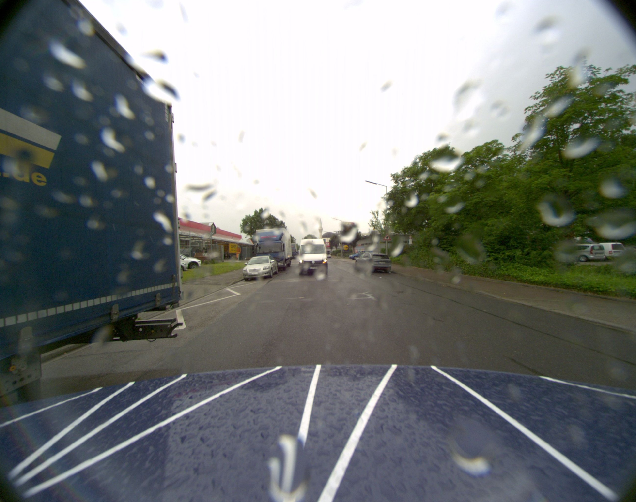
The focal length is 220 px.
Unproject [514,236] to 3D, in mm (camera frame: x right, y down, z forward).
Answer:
(9318, -674, 10558)

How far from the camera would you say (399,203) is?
1993 centimetres

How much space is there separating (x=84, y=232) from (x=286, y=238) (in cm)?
1829

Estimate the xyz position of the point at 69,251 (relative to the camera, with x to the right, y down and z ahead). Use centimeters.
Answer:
(-195, 0, 177)

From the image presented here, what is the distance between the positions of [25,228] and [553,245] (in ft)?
47.1

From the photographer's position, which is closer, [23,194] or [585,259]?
[23,194]

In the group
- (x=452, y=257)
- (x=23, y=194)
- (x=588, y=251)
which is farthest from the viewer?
(x=588, y=251)

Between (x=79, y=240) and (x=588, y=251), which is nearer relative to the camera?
(x=79, y=240)

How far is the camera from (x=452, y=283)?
36.1ft

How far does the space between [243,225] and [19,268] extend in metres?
50.8

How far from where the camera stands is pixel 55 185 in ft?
5.67

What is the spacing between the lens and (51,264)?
5.39 feet

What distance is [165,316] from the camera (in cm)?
280

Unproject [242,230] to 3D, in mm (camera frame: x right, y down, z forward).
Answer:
(-15850, -4156, 47042)

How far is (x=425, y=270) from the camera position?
16730 mm

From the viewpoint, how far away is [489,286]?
9945 millimetres

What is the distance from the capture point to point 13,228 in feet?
4.80

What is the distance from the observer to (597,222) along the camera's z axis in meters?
26.5

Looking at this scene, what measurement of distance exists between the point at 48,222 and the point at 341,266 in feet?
75.7

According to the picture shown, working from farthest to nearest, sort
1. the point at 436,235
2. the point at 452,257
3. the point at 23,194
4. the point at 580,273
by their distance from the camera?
the point at 436,235
the point at 452,257
the point at 580,273
the point at 23,194

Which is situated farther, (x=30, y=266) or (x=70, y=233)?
(x=70, y=233)

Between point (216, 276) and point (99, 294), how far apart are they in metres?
14.7

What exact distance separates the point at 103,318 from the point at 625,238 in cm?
4787
